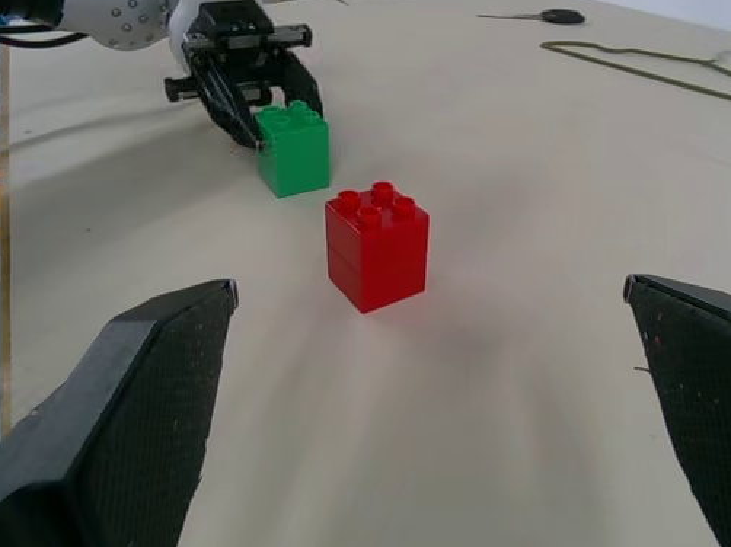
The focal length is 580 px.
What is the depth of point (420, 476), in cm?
16.7
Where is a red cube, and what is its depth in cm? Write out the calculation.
Pixel: (376, 227)
Endpoints: (375, 184), (381, 306)
Apparent size = √((381 − 375)² + (306 − 184)²) = 122 px
Real size ≈ 4.9 cm
Depth = focal length × real size ÷ apparent size = 580 × 4.9 ÷ 122 = 23.3 cm
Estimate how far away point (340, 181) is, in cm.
33.0
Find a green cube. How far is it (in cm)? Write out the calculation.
Pixel: (294, 133)
Endpoints: (292, 104), (294, 194)
Apparent size = √((294 − 292)² + (194 − 104)²) = 90 px
Real size ≈ 4.9 cm
Depth = focal length × real size ÷ apparent size = 580 × 4.9 ÷ 90 = 31.6 cm
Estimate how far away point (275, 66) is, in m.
0.353
